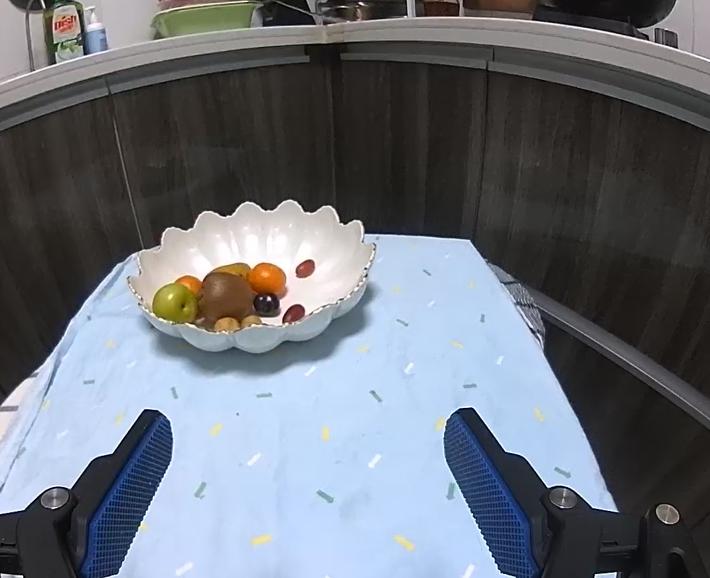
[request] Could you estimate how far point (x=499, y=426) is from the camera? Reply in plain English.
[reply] From the viewpoint of this photo, point (x=499, y=426) is 12.8 inches away.
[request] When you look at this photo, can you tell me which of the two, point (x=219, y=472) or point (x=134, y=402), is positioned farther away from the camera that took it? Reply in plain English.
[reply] Depth comparison of point (x=219, y=472) and point (x=134, y=402): the farther is point (x=134, y=402).
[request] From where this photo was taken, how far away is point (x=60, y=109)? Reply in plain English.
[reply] The camera sees point (x=60, y=109) at a depth of 18.7 inches.
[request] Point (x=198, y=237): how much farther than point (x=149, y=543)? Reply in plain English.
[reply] The range offset of point (x=198, y=237) beyond point (x=149, y=543) is 11.9 inches.
